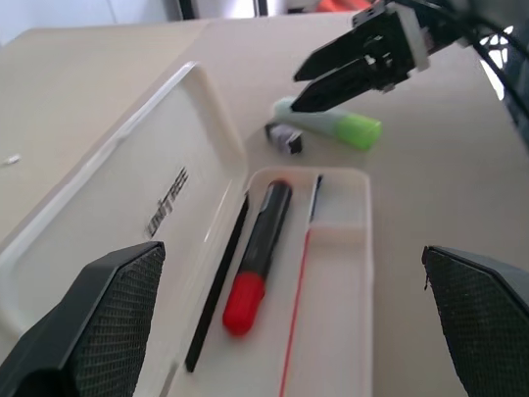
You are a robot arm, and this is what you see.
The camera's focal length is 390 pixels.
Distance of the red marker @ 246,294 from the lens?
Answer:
approx. 20.3 centimetres
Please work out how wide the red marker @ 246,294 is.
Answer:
approx. 1.6 centimetres
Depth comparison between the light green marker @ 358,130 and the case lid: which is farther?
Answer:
the light green marker
